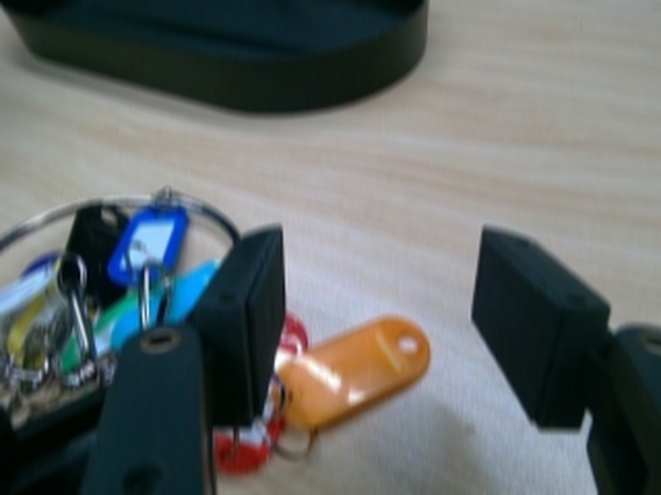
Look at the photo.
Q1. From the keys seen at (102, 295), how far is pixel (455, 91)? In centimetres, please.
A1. 18 centimeters.

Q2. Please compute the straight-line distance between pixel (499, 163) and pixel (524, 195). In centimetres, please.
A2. 2 centimeters.

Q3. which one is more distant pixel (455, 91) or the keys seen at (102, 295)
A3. Pixel (455, 91).

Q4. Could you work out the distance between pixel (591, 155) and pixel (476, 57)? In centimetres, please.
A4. 10 centimeters.

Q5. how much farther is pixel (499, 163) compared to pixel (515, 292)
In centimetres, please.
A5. 10 centimeters.

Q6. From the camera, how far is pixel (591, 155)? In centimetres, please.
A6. 18 centimeters.

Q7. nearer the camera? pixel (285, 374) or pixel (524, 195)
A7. Pixel (285, 374).

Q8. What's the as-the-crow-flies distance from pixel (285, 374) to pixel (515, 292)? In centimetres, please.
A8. 7 centimeters.

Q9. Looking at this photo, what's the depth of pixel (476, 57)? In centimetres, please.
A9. 25 centimeters.

